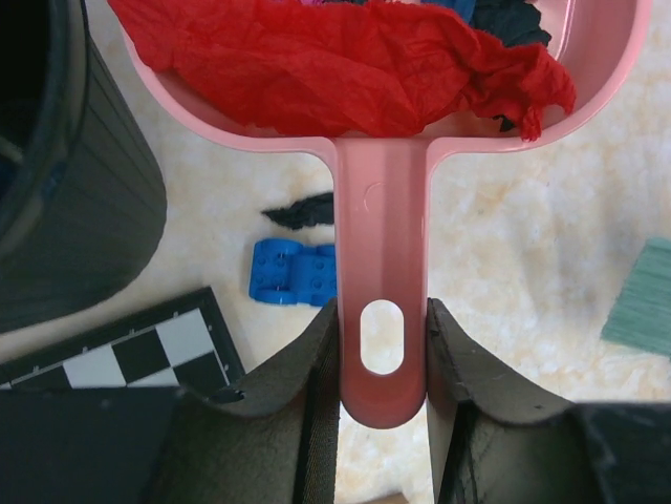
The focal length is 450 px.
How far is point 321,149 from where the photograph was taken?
122 millimetres

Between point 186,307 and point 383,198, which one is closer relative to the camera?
point 383,198

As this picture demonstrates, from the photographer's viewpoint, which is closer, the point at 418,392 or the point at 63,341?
the point at 418,392

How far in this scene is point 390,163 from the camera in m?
0.122

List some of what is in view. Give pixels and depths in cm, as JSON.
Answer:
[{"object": "pink dustpan", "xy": [382, 209], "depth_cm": 12.4}, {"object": "bin", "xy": [29, 189], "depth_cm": 14.8}]

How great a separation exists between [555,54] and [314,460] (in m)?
0.133

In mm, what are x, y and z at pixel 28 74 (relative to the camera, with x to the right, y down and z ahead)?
(-243, -142, 388)

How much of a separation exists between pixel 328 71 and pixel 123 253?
23.2 centimetres

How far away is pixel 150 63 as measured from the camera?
121mm

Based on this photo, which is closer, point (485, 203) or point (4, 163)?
point (4, 163)

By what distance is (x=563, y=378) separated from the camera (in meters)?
0.450

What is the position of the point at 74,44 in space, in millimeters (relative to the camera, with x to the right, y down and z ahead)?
(-82, -66, 153)

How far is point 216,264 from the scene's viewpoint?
415mm

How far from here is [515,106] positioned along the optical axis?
0.380 ft

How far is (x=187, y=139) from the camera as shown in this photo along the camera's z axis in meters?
0.421

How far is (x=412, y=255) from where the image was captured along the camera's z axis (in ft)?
0.410

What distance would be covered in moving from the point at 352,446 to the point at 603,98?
0.380 m

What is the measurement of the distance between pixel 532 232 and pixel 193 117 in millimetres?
417
